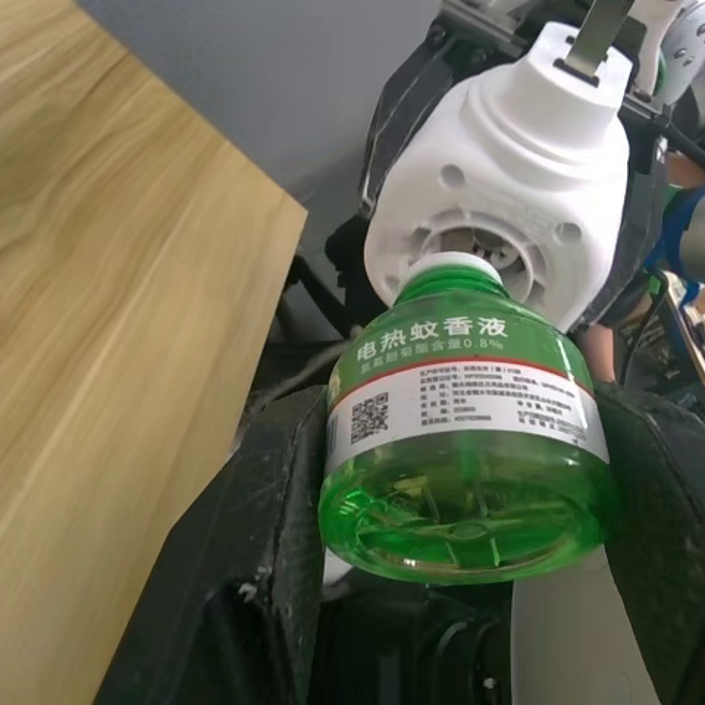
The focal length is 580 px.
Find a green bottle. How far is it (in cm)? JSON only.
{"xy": [466, 470], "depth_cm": 7.0}
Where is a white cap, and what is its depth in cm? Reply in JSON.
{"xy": [436, 260], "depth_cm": 9.3}
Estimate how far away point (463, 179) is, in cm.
10.7
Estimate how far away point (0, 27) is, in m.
0.407
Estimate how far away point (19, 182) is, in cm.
35.4
